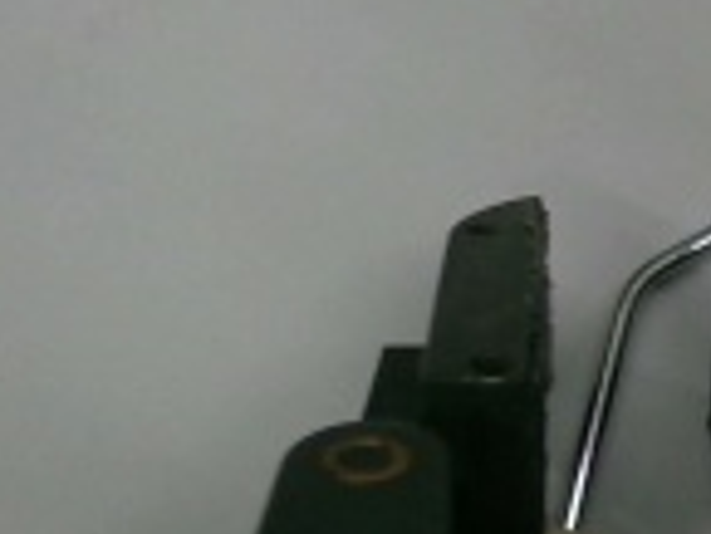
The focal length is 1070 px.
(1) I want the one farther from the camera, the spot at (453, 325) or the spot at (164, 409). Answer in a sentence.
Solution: The spot at (164, 409) lies farther out.
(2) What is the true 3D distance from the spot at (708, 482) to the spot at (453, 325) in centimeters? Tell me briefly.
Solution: About 4.2 centimetres, straight-line.
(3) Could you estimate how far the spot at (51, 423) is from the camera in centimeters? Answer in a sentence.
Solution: The spot at (51, 423) sits about 11.6 centimetres away.
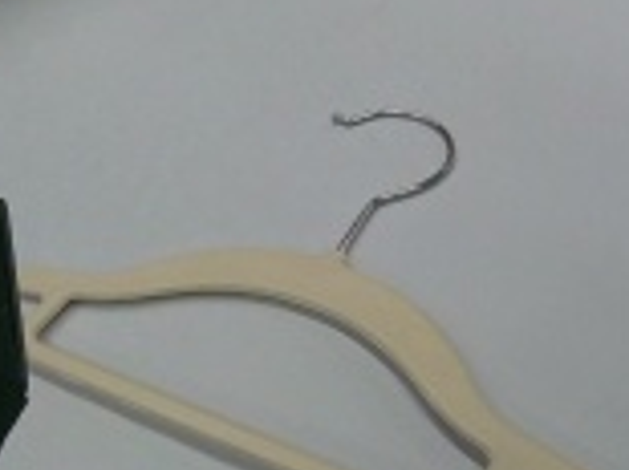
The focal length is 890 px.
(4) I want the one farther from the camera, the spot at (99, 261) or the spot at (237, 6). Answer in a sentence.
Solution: The spot at (237, 6) lies farther out.
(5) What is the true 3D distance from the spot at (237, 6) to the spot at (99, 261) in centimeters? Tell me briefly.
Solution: About 16.0 centimetres, straight-line.
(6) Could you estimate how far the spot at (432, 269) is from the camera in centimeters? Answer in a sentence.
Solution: The spot at (432, 269) sits about 28.2 centimetres away.
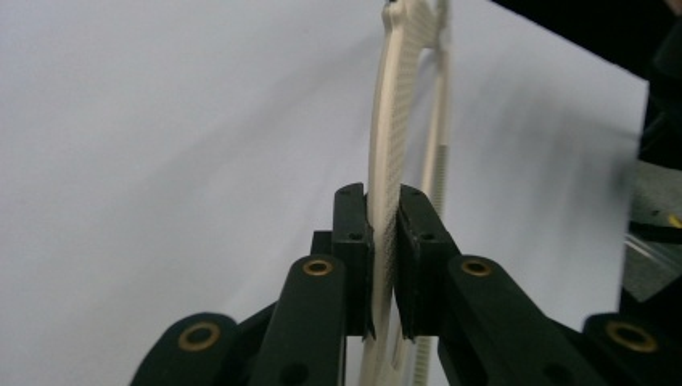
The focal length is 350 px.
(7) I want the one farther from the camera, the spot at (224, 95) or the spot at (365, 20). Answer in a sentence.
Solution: The spot at (365, 20) lies farther out.
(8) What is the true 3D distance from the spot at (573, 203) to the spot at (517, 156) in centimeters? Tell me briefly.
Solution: About 4.8 centimetres, straight-line.
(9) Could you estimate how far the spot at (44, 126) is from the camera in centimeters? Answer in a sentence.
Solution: The spot at (44, 126) sits about 18.2 centimetres away.
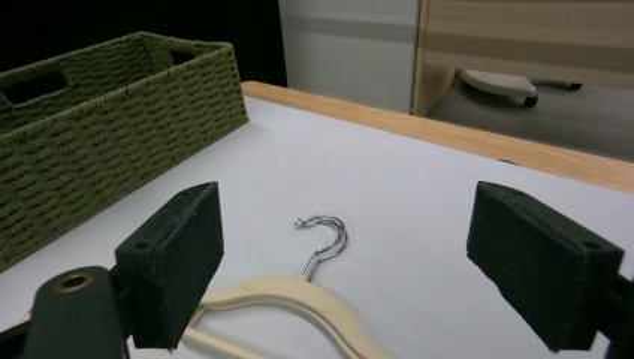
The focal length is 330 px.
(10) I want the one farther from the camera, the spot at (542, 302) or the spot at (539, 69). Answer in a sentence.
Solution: The spot at (539, 69) lies farther out.
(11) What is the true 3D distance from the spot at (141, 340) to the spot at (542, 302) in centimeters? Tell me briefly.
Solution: About 8.8 centimetres, straight-line.
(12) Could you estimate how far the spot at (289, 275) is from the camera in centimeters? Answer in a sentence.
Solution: The spot at (289, 275) sits about 28.7 centimetres away.
